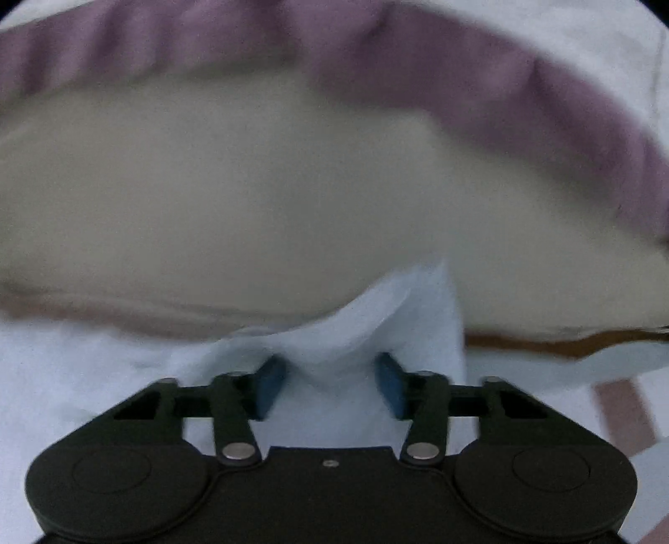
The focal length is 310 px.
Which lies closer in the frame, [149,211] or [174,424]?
[174,424]

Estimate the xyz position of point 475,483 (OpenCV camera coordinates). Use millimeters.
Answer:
(26, 35, 44)

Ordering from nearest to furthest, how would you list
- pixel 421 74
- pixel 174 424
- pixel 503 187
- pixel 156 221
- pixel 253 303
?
pixel 174 424 → pixel 421 74 → pixel 503 187 → pixel 156 221 → pixel 253 303

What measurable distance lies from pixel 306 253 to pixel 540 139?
117mm

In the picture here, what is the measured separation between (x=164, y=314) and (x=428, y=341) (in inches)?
5.87

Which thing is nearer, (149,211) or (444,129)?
(444,129)

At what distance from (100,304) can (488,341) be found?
0.268 meters

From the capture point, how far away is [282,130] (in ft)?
0.361

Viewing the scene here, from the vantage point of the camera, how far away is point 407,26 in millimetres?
75

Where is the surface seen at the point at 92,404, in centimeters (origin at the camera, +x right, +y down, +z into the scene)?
(-14.2, 6.9, 13.7)

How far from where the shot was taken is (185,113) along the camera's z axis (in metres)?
0.103

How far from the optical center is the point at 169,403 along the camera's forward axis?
0.074 m

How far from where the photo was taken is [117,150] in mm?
112

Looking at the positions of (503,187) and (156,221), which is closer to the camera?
(503,187)

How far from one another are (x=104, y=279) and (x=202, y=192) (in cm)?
10.4

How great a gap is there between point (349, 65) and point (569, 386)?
232mm

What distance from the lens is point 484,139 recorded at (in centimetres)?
10.0

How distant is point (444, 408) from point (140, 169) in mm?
155

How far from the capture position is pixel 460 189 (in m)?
0.120

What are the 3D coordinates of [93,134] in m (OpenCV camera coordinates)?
(-0.115, -0.075, 0.105)

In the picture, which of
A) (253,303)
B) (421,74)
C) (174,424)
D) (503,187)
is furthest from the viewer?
(253,303)

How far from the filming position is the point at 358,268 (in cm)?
15.2

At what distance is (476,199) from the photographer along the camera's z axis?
0.400 ft
